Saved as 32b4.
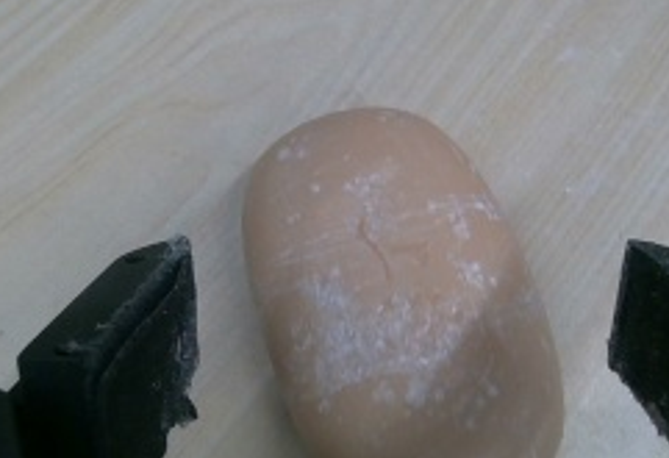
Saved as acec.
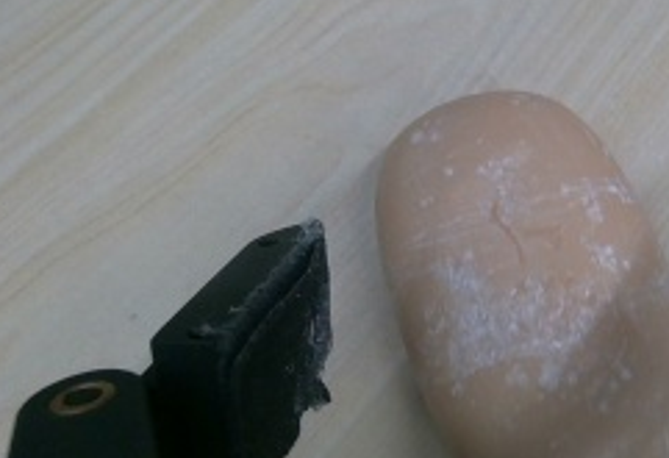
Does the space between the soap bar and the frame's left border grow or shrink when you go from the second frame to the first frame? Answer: Shrink
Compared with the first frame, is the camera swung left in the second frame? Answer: Yes
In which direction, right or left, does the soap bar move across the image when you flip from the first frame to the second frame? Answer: Right
